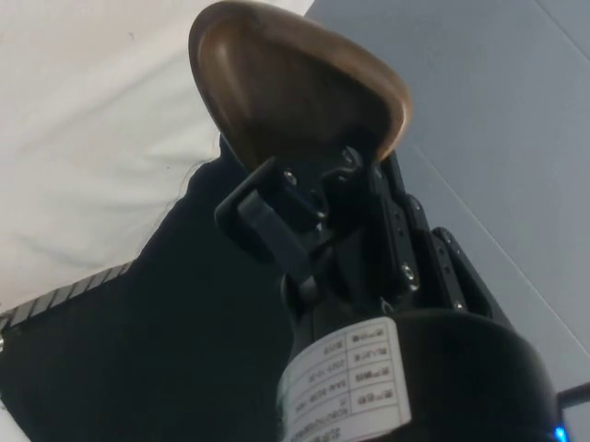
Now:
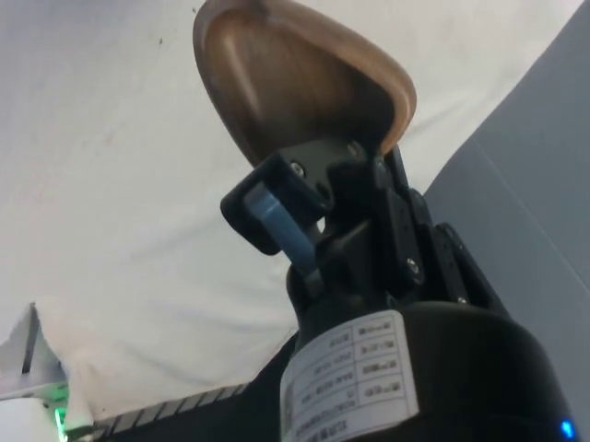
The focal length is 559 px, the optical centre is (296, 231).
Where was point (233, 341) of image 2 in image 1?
[117, 222]
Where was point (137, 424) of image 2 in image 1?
[32, 314]
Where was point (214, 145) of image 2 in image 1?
[92, 34]
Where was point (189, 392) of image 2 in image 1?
[78, 277]
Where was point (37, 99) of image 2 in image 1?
out of view
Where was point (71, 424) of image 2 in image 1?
out of view
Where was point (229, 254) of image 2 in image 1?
[109, 137]
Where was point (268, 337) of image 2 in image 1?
[148, 215]
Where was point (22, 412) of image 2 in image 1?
out of view
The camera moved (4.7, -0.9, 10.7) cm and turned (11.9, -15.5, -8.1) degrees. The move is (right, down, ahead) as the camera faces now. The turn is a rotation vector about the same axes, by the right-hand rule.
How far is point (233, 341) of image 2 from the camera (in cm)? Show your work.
In image 1: (117, 222)
Lens distortion: small
Corrected for the turn = (117, 222) rotated by (-11.9, 15.5, 8.1) degrees = (267, 323)
Shift in x = 267 - 233 = 34 px
Pixels from centre = 267 - 296 = -29 px
Depth = (focal length * move right - pixels from centre * move ahead) / shift = (559 * 4.7 - (-29) * 10.7) / 34 = (2627.3 - (-310.3)) / 34 = 2937.6 / 34 = 86.4 cm
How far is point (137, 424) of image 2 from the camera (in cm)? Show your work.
In image 1: (32, 314)
Lens distortion: small
Corrected for the turn = (32, 314) rotated by (-11.9, 15.5, 8.1) degrees = (176, 398)
Shift in x = 176 - 137 = 39 px
Pixels from centre = 176 - 296 = -120 px
Depth = (focal length * move right - pixels from centre * move ahead) / shift = (559 * 4.7 - (-120) * 10.7) / 39 = (2627.3 - (-1284)) / 39 = 3911.3 / 39 = 100.3 cm
